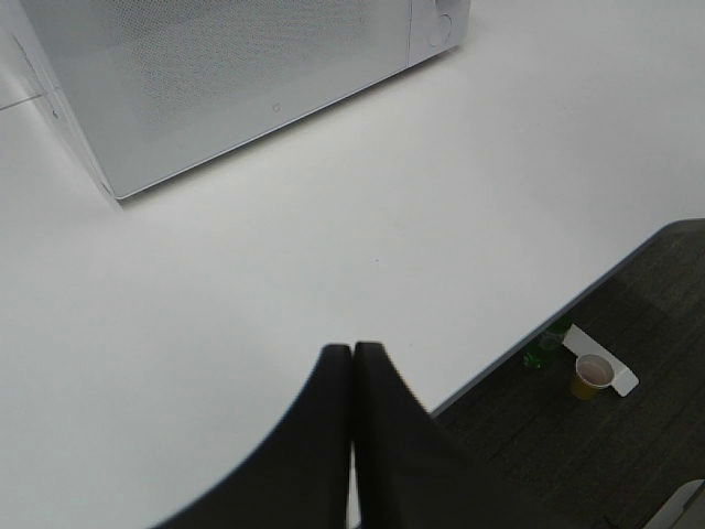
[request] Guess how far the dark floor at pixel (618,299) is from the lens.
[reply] 133.6cm.
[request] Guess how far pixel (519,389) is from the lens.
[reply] 118.1cm.
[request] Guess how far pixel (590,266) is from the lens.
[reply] 45.4cm.
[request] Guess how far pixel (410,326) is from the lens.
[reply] 41.9cm.
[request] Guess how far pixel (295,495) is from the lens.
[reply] 6.4cm.
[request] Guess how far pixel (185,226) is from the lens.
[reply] 49.8cm.
